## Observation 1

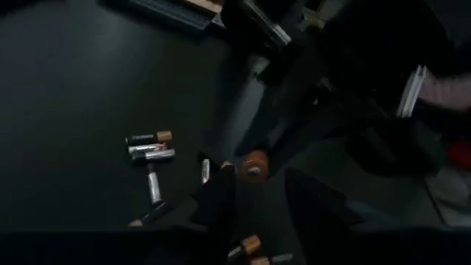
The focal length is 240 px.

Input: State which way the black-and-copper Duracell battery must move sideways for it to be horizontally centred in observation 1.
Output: right
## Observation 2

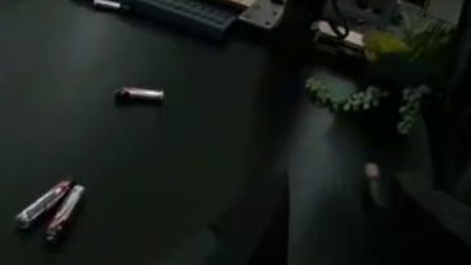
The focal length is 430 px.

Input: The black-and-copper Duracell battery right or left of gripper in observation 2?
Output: left
